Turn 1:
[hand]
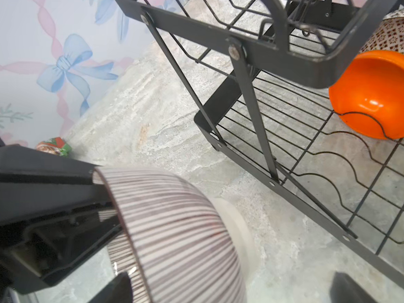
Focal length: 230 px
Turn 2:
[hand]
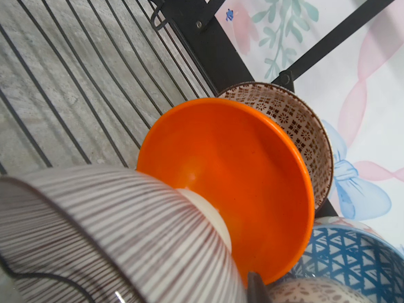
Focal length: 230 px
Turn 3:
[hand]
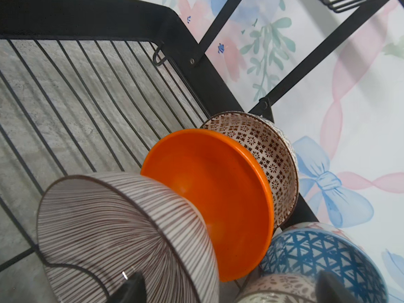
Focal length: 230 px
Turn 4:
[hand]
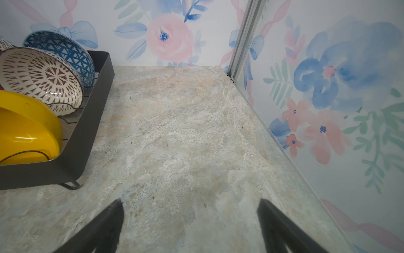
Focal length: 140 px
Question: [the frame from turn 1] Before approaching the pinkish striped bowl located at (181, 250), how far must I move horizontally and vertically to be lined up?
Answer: 1.5 centimetres left and 2.8 centimetres up in the end effector's frame.

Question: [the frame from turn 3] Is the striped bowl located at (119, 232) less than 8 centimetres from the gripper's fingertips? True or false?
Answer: false

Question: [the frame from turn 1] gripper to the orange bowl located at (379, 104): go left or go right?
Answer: Right, as far as I can tell.

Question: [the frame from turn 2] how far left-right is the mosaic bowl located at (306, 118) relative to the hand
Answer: Around 5.2 centimetres right.

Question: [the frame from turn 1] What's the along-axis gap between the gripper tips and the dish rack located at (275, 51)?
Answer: 5.7 centimetres forward.

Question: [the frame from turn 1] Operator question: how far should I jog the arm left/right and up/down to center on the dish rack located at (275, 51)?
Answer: I'd say 2.3 centimetres right and 7.9 centimetres up.

